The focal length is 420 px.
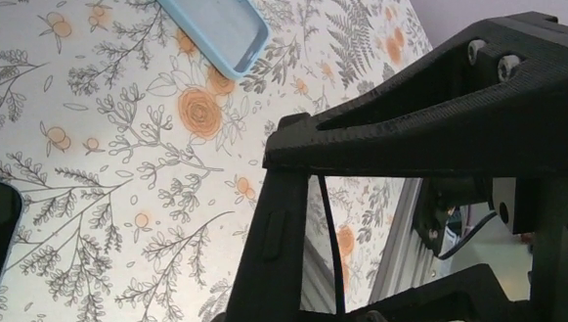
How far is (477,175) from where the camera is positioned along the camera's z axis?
91mm

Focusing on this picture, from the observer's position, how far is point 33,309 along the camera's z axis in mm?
211

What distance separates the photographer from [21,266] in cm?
21.2

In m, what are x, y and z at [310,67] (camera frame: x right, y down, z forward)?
(0.027, -0.097, 0.446)

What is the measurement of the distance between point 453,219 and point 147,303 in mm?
509

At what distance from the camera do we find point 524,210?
0.449 feet

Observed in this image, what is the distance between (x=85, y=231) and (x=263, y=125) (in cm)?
17.6

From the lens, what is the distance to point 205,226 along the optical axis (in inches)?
11.88

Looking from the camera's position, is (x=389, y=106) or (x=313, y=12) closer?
(x=389, y=106)

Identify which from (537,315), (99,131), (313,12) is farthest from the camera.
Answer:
(313,12)

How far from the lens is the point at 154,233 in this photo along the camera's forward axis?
0.27 m

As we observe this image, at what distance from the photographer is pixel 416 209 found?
0.55 metres

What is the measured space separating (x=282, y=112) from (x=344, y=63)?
0.480 feet

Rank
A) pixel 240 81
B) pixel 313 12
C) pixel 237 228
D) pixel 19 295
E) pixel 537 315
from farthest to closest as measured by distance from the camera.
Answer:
pixel 313 12 → pixel 240 81 → pixel 237 228 → pixel 19 295 → pixel 537 315

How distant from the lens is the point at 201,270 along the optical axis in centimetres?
29.1

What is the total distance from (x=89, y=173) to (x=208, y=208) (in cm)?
8.8

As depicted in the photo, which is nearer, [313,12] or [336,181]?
[336,181]

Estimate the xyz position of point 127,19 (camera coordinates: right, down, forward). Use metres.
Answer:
(-0.106, -0.095, 0.291)

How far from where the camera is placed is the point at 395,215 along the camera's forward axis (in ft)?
1.69

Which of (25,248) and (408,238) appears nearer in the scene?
(25,248)

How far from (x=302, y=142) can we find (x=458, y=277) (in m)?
0.10

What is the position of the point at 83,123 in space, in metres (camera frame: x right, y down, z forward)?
(-0.119, -0.022, 0.253)

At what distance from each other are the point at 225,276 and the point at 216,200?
56 millimetres
